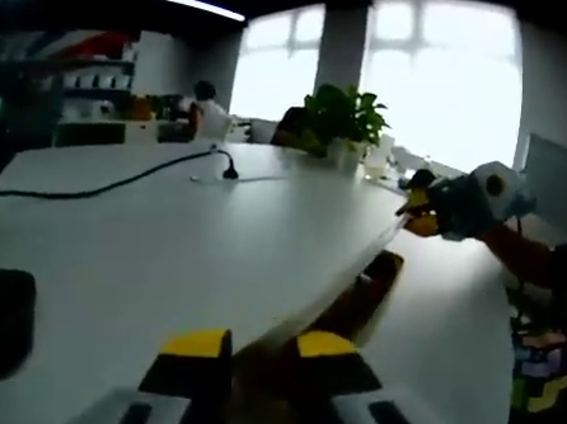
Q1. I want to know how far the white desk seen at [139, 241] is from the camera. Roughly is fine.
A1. 26 cm

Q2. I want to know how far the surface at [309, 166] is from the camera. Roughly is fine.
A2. 97 cm

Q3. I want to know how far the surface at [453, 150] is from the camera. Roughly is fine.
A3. 203 cm

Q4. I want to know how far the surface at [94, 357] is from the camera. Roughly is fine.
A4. 12 cm

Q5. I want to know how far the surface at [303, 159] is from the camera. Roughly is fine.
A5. 113 cm

